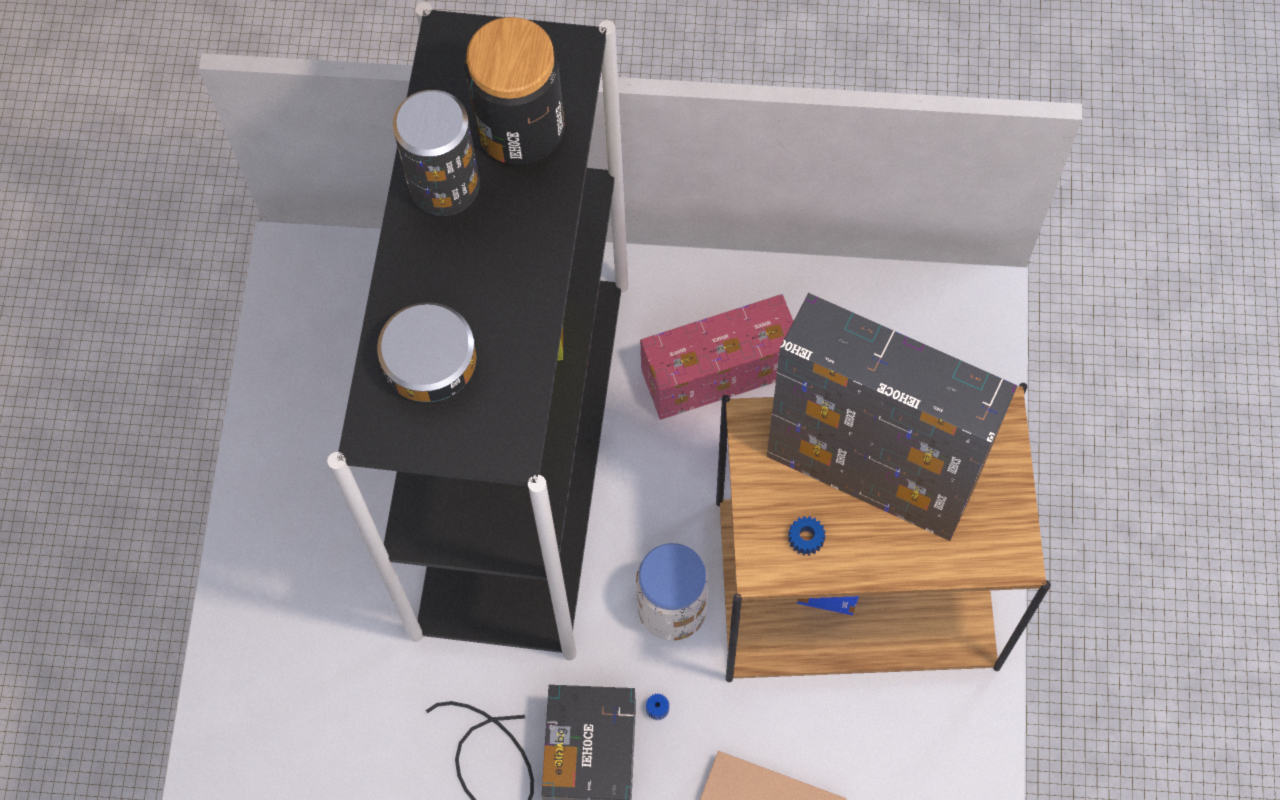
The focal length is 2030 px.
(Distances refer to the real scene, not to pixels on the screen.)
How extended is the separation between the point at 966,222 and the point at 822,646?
558mm

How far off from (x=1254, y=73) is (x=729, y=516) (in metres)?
1.623

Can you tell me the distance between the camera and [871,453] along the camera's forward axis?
1.906m

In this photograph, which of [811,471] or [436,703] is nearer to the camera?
[811,471]

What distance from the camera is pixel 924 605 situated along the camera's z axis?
2.319 metres

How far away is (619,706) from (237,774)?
44.2cm

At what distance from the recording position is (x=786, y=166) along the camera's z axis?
7.790 feet

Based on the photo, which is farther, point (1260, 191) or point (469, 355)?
point (1260, 191)

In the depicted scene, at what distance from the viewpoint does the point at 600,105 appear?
2275mm

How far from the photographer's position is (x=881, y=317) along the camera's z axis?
2.467 m

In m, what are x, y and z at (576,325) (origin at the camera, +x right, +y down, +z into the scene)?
(-0.067, -0.079, 2.142)

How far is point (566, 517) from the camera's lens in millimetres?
2368

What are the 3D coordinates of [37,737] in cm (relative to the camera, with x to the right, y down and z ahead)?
(-91.8, 51.4, 308.7)

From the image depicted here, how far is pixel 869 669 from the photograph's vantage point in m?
2.293

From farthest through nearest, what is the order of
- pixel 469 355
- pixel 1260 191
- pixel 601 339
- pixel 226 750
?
pixel 1260 191 > pixel 601 339 > pixel 226 750 > pixel 469 355

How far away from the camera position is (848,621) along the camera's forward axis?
2314mm

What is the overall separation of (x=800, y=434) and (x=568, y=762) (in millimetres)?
491
